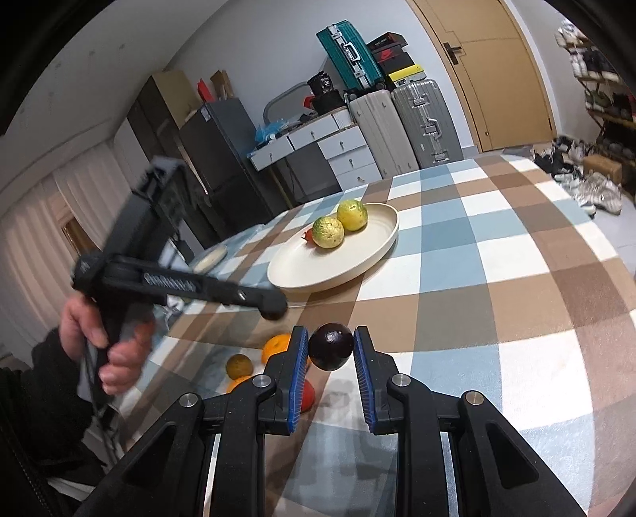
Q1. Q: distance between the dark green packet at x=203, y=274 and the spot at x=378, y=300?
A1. I'd need a view that shows the dark green packet, and this one doesn't.

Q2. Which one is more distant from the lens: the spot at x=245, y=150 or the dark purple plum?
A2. The spot at x=245, y=150

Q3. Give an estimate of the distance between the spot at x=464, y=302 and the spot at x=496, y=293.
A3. ~1.2 inches

